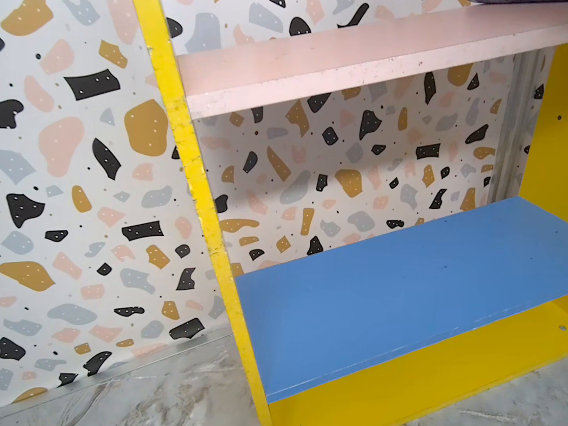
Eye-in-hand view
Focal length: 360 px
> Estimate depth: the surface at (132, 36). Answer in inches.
~18.4 inches
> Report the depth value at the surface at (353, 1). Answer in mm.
~529 millimeters
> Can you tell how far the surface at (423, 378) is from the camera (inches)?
~18.3 inches
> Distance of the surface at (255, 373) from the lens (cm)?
~31.8 centimeters
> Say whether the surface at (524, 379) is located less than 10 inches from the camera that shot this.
No
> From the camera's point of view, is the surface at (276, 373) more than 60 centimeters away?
No
